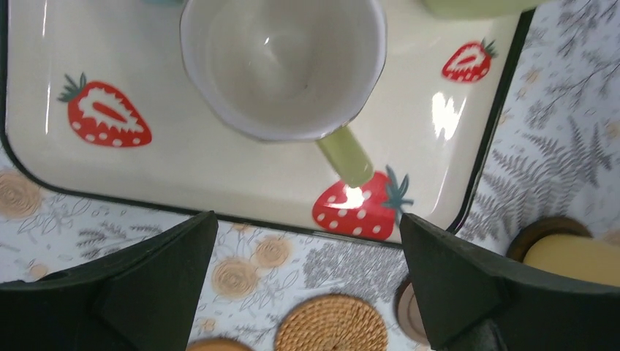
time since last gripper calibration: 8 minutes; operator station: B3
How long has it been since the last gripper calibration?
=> 8 minutes
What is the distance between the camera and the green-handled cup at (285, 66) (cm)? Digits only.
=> 23.5
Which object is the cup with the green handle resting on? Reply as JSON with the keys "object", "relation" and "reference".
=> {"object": "cup with green handle", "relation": "on", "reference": "tray with strawberry pictures"}
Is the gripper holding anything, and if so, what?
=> No, the gripper is open and isn't holding anything.
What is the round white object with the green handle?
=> A cup
